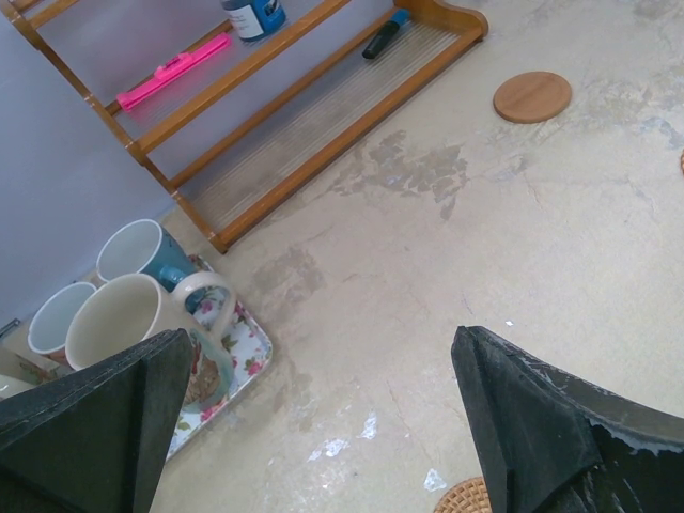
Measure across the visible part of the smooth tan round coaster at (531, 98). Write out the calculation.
Real size ≈ 8.9 cm
Edges: (494, 97), (571, 97)
Size in pixels = 571 − 494 = 77 px
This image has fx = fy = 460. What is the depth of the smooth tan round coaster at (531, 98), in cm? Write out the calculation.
Distance = focal length × real size ÷ size in pixels = 460 × 8.9 ÷ 77 = 53.2 cm
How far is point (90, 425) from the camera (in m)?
0.091
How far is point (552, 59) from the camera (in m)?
0.595
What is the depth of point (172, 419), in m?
0.134
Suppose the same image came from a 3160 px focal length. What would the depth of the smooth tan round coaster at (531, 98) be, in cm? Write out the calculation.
Distance = focal length × real size ÷ size in pixels = 3160 × 8.9 ÷ 77 = 365.2 cm
